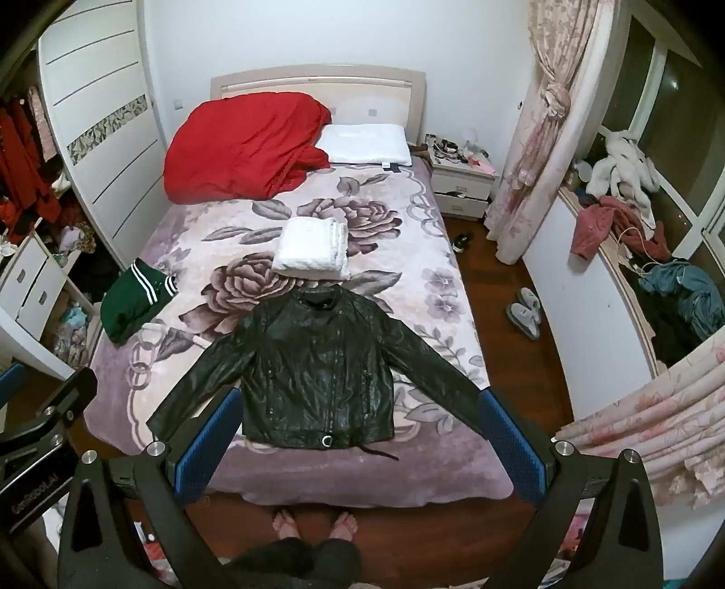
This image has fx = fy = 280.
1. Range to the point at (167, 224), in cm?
The estimated depth of the point at (167, 224) from the camera is 107.8 centimetres.
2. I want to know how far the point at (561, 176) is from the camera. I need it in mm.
Along the camera's viewing axis, the point at (561, 176) is 1079 millimetres out.
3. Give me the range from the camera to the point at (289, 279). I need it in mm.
Relative to the camera, the point at (289, 279) sits at a depth of 912 millimetres.
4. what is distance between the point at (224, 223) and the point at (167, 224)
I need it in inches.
The 3D distance between the point at (224, 223) and the point at (167, 224) comes to 13.9 inches.
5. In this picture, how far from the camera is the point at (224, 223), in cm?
Seen from the camera, the point at (224, 223) lies at a depth of 107.3 centimetres.
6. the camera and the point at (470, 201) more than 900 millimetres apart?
Yes.
